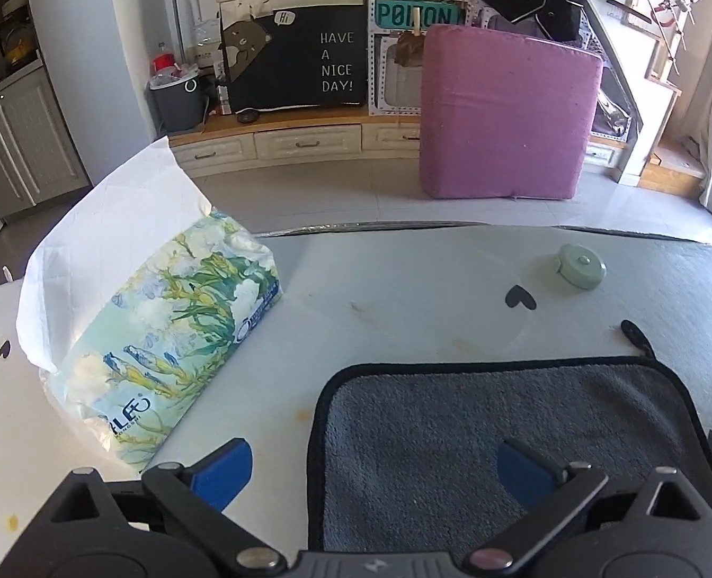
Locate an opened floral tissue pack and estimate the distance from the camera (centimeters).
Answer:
(164, 346), 21.2 centimeters

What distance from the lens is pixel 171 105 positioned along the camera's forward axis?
5.110ft

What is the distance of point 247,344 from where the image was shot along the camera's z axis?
0.28 metres

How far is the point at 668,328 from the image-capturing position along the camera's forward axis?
0.29 meters

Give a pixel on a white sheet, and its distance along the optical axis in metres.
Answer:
(106, 251), 0.203 metres

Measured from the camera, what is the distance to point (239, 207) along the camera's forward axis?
1.61m

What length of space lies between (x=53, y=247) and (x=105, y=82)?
5.755ft

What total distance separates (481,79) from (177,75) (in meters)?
1.29

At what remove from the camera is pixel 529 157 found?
1498 millimetres

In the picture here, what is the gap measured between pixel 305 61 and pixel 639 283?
160.5 centimetres

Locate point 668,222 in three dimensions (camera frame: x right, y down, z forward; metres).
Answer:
(1.701, -0.453, 1.660)

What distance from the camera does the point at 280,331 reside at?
0.29 m

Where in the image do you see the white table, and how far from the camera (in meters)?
[429, 283], 0.320 meters

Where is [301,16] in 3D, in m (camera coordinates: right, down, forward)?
(-0.233, -1.139, 1.333)

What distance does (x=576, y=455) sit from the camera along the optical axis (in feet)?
0.69

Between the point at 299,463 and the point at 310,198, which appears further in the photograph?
the point at 310,198

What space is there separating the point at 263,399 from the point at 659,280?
40.0 centimetres

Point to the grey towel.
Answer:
[508, 430]

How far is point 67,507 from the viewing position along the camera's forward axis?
0.07 m

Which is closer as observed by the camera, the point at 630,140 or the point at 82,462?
the point at 82,462
